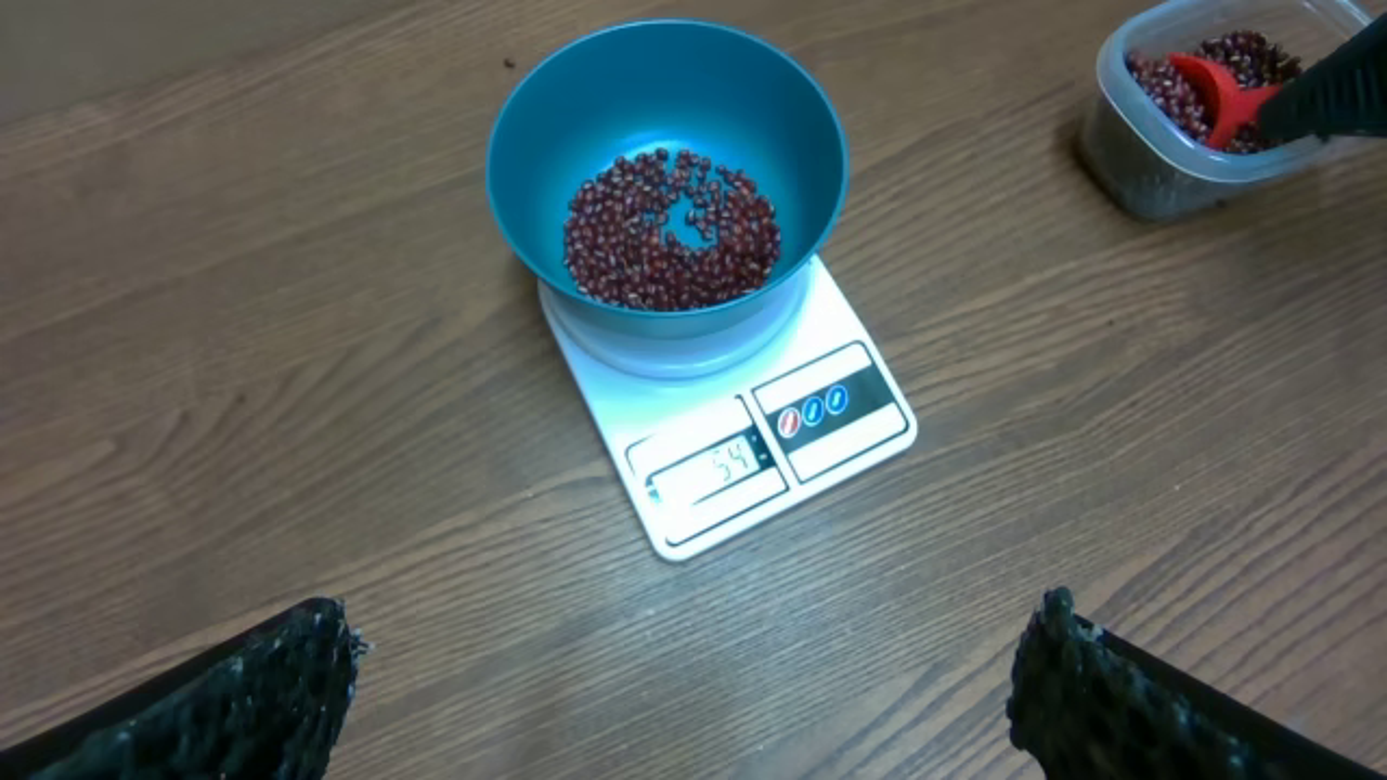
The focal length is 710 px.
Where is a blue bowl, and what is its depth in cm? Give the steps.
Pixel: (677, 85)
Edge pixels: (554, 56), (780, 283)
Size in the image = √((780 − 554)² + (283 − 56)²) = 320 px
Real size ≈ 16.0 cm
Distance from the camera = focal length × real size / size in the image = 710 × 16.0 / 320 = 35.5 cm
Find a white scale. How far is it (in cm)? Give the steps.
Pixel: (748, 412)
Edge pixels: (599, 428), (853, 310)
Size in the image = √((853 − 599)² + (428 − 310)²) = 280 px
Real size ≈ 15.1 cm
Distance from the camera = focal length × real size / size in the image = 710 × 15.1 / 280 = 38.3 cm
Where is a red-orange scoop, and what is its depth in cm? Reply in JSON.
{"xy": [1229, 100], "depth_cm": 38.1}
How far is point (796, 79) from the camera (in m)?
0.346
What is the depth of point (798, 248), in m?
0.356
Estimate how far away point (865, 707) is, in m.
0.334
